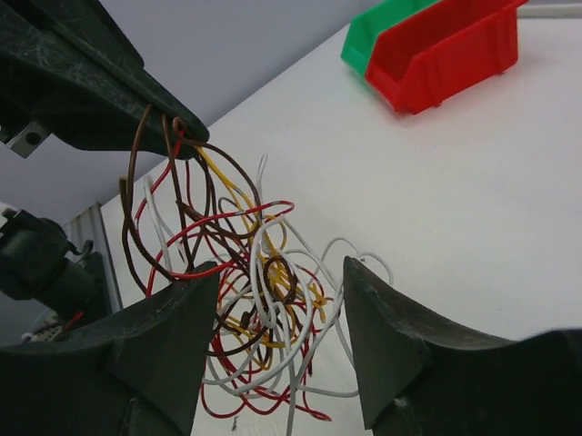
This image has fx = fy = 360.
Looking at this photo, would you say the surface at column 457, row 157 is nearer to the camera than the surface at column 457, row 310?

No.

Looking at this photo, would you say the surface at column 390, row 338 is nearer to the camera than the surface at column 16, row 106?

Yes.

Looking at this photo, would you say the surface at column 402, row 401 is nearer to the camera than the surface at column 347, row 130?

Yes.

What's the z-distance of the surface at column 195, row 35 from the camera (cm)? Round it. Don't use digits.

Seventy centimetres.

